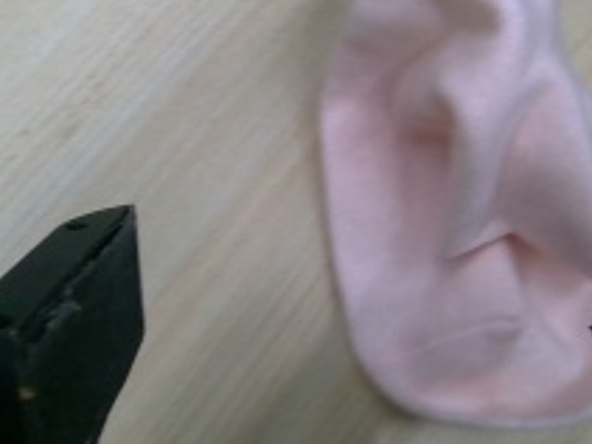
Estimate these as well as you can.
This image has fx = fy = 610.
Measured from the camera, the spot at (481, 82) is 0.11 metres away.
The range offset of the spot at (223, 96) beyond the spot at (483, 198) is 0.03 metres.
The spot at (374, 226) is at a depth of 0.14 metres.
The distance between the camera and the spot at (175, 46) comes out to 0.15 metres.
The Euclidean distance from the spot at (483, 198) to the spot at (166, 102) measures 0.08 metres.
